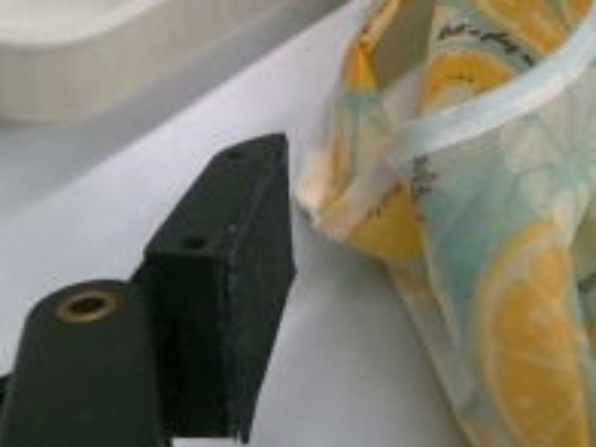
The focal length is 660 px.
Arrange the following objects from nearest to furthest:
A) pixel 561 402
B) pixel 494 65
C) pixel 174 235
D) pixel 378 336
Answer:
pixel 174 235
pixel 561 402
pixel 494 65
pixel 378 336

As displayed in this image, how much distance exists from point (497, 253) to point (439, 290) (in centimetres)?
1.4

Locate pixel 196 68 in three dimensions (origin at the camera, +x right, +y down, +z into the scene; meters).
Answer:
(-0.030, -0.046, 0.200)

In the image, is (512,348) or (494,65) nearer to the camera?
(512,348)

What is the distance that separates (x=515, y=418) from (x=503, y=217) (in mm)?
36

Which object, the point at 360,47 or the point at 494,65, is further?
the point at 360,47

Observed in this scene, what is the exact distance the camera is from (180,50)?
0.621 ft

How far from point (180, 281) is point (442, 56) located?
0.354 feet

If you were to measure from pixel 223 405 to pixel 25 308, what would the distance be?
9.4 centimetres

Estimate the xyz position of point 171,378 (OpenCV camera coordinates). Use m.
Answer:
(-0.014, 0.017, 0.078)

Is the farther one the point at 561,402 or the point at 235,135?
the point at 235,135

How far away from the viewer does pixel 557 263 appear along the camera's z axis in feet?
0.39

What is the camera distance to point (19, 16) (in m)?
0.19

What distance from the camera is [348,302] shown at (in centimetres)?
17.7

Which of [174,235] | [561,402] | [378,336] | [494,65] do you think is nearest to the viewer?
[174,235]

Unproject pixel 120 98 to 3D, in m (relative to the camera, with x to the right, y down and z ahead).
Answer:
(-0.047, -0.034, 0.186)

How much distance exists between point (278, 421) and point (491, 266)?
0.07 metres

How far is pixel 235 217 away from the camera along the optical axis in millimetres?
82

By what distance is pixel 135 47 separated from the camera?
0.17m

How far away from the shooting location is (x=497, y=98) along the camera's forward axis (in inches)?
5.02

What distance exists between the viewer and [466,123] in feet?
0.42

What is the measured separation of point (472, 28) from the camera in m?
0.16

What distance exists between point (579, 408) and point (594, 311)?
0.151 ft
